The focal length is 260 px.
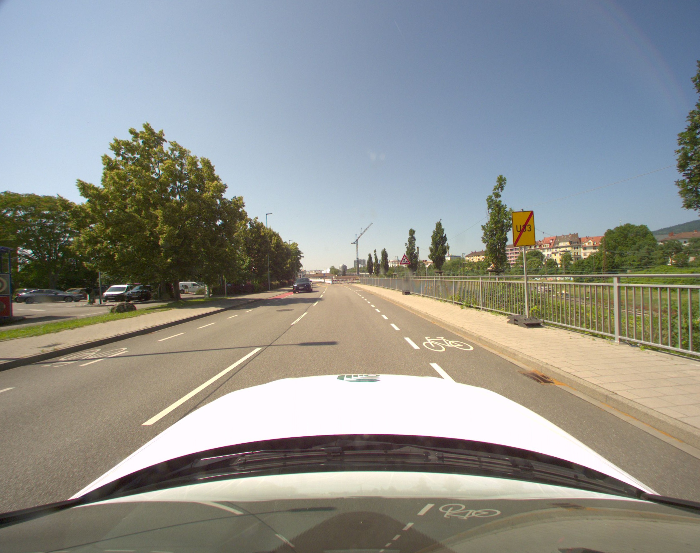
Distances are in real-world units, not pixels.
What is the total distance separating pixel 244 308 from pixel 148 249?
6.92 metres

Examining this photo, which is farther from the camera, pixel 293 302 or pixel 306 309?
pixel 293 302

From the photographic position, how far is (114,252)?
14.4 meters

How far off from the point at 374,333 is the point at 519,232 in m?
4.55

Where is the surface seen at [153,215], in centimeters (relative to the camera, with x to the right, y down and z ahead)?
(-1339, -388, 1743)

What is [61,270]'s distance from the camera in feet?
132

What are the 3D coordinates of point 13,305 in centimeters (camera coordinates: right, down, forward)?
(-1936, 170, 1485)

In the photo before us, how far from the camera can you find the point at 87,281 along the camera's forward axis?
47164 millimetres

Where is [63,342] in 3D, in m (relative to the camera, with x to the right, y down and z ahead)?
(-7.62, 1.74, 6.85)

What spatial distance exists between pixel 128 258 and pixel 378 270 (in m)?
36.0

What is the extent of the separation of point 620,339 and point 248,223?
115ft

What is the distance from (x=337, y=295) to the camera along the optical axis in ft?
74.5

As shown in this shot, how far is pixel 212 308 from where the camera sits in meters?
14.1

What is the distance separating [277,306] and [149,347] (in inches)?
338

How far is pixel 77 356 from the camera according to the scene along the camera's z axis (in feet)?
19.2

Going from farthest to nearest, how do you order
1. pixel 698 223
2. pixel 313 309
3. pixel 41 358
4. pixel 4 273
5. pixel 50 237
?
pixel 50 237
pixel 4 273
pixel 313 309
pixel 41 358
pixel 698 223

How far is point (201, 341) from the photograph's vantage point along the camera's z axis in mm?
6770

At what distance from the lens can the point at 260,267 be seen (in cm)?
3463

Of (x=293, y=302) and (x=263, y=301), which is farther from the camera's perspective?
(x=263, y=301)

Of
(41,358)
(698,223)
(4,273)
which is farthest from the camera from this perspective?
(4,273)

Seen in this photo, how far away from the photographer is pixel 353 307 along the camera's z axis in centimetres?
1305

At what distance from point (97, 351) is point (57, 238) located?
4717 cm

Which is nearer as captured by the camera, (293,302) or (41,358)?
(41,358)
